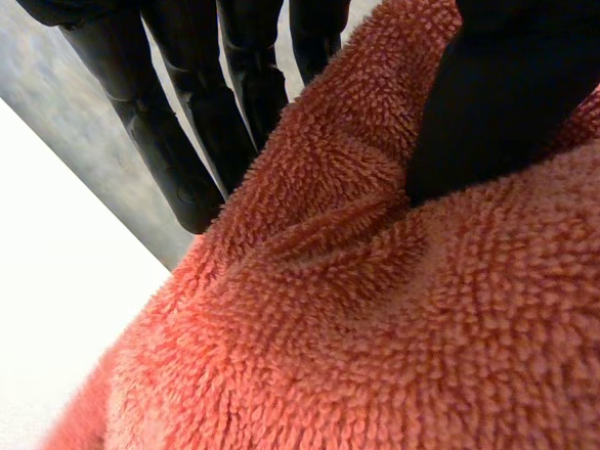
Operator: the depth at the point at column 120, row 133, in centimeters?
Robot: around 50.3cm
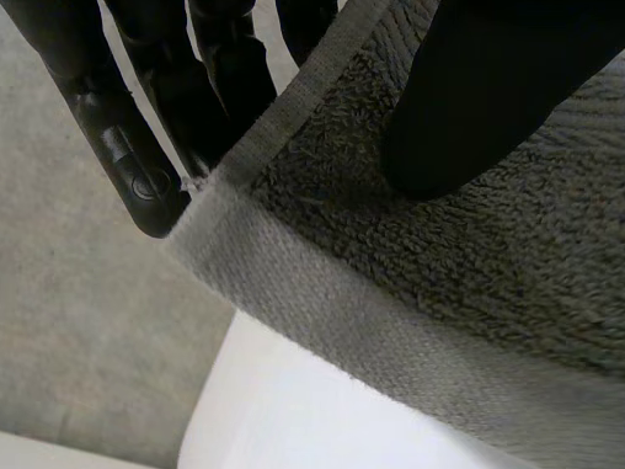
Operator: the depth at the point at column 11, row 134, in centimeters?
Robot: around 49.0cm
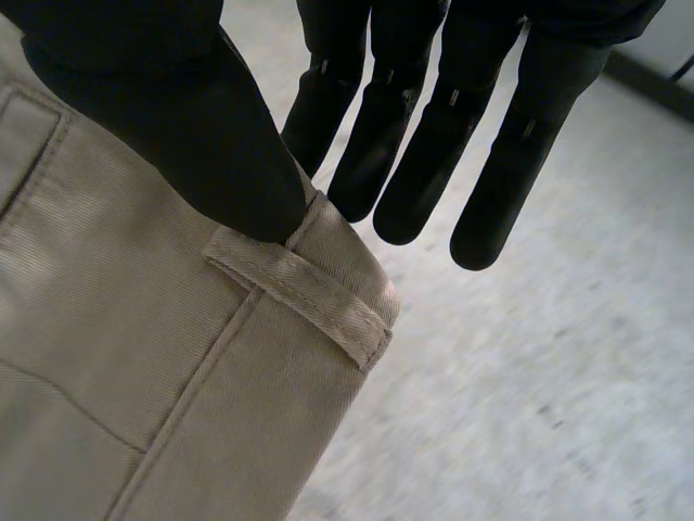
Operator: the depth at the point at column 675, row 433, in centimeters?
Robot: around 59.5cm
